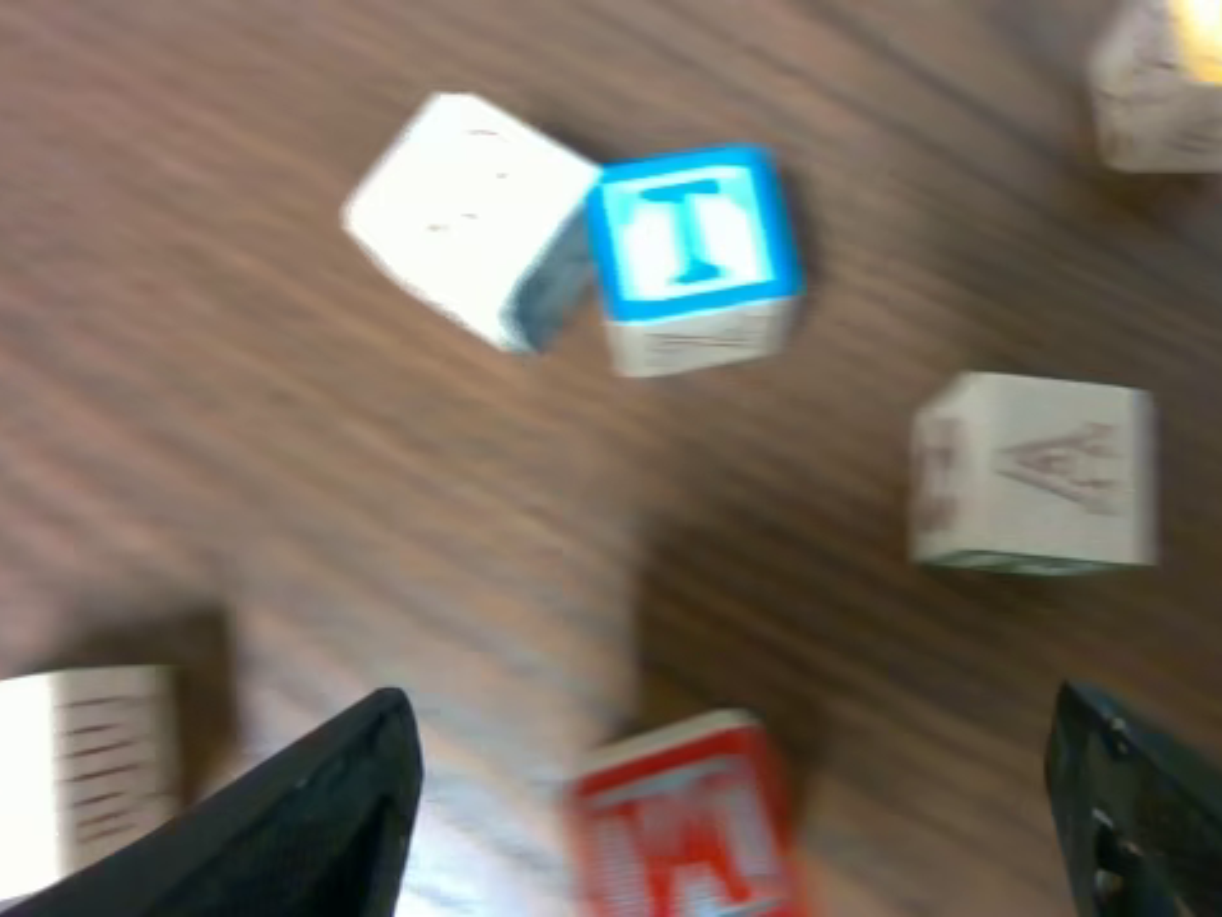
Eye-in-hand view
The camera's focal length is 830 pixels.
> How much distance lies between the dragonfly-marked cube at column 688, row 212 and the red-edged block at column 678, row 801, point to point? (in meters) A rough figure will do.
About 0.09 meters
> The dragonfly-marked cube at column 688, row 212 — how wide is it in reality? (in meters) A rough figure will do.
About 0.03 meters
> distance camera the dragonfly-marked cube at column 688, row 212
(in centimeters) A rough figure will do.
About 14 centimeters
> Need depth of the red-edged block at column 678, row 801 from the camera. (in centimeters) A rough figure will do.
About 12 centimeters
